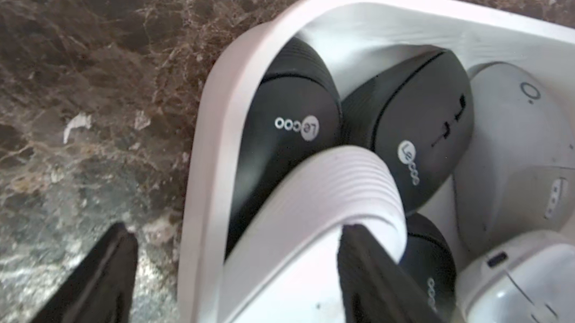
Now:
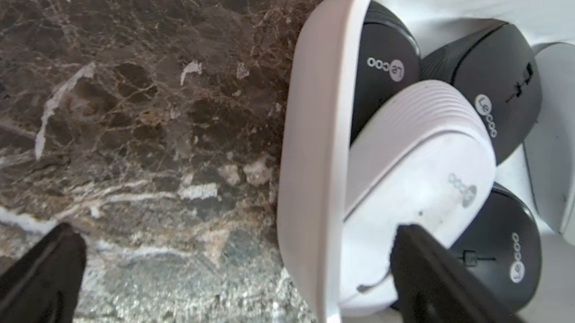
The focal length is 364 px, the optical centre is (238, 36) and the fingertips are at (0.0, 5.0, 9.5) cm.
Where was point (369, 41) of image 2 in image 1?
[277, 100]
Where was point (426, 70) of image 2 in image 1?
[352, 109]
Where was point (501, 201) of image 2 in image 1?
[421, 245]
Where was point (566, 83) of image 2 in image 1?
[499, 111]
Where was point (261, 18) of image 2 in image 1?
[165, 58]
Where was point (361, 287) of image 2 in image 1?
out of view
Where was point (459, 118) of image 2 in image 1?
[366, 200]
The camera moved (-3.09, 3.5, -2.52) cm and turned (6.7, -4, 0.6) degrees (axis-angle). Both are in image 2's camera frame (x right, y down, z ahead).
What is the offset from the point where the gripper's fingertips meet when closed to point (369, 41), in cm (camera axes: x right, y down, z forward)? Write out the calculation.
In image 1: (277, 100)
Lens distortion: small
Corrected for the turn = (277, 100) rotated by (-6.7, 4, -0.6) degrees = (305, 145)
Parallax in y = 145 − 41 = 104 px
Pixels from centre = 145 − 36 = 109 px
Depth = (focal length × move down − pixels from centre × move ahead) ÷ parallax = (364 × 3.5 − 109 × (-2.52)) ÷ 104 = (1274 − (-274.68)) ÷ 104 = 1548.68 ÷ 104 = 14.9 cm
Right of the camera = (x − centre x) × depth ÷ focal length = (369 − 238) × 14.9 ÷ 364 = 5.4 cm
Down from the camera = (y − centre y) × depth ÷ focal length = (41 − 36) × 14.9 ÷ 364 = 0.2 cm
From the fingertips = (right, down, depth) − fingertips = (5.4, 0.2, 14.9) − (0.0, 5.0, 9.5) = (5.4, -4.8, 5.4) cm
Is that point where the fingertips would close? no
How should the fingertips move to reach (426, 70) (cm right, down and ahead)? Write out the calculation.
In image 1: (352, 109)
Lens distortion: small
Corrected for the turn = (352, 109) rotated by (-6.7, 4, -0.6) degrees = (386, 156)
Parallax in y = 156 − 70 = 86 px
Pixels from centre = 156 − 36 = 120 px
Depth = (focal length × move down − pixels from centre × move ahead) ÷ parallax = (364 × 3.5 − 120 × (-2.52)) ÷ 86 = (1274 − (-302.4)) ÷ 86 = 1576.4 ÷ 86 = 18.3 cm
Right of the camera = (x − centre x) × depth ÷ focal length = (426 − 238) × 18.3 ÷ 364 = 9.5 cm
Down from the camera = (y − centre y) × depth ÷ focal length = (70 − 36) × 18.3 ÷ 364 = 1.7 cm
From the fingertips = (right, down, depth) − fingertips = (9.5, 1.7, 18.3) − (0.0, 5.0, 9.5) = (9.5, -3.3, 8.8) cm
Is that point where the fingertips would close? no
